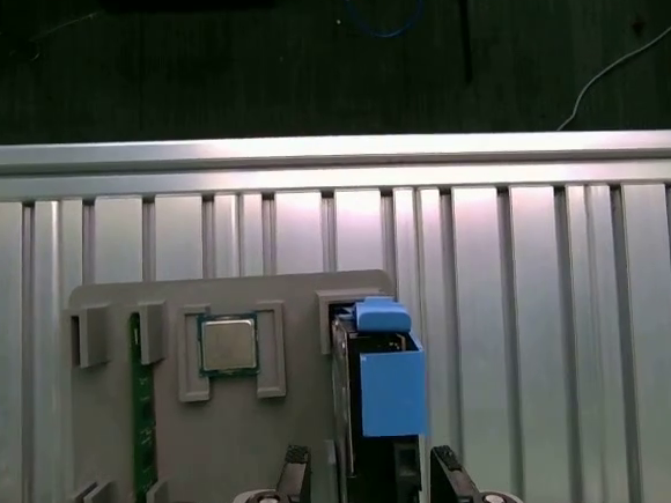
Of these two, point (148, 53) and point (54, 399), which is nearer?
point (54, 399)

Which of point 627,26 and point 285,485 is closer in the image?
point 285,485

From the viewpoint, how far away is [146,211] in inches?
12.02

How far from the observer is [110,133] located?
112.9 cm

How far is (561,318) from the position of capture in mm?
303

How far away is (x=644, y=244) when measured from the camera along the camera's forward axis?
12.14 inches

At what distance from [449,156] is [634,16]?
1270 mm

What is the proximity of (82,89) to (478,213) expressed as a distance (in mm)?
1159

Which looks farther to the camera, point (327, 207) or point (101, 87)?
point (101, 87)

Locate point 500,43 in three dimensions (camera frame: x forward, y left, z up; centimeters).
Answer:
(118.1, -42.5, 53.7)

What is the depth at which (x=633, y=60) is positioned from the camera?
1.19 metres

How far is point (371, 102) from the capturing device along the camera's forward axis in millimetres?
1149

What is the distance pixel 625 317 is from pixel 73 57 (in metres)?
1.30

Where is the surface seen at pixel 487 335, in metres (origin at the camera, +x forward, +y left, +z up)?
(0.301, -0.101, -0.056)

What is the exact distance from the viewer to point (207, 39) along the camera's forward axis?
115.1 centimetres

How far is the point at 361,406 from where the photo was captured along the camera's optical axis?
14.3cm

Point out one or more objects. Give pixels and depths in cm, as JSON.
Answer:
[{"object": "square processor chip", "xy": [228, 344], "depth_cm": 27.7}, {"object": "green memory stick", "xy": [141, 434], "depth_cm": 26.6}]

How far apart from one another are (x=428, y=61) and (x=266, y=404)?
108.8 cm
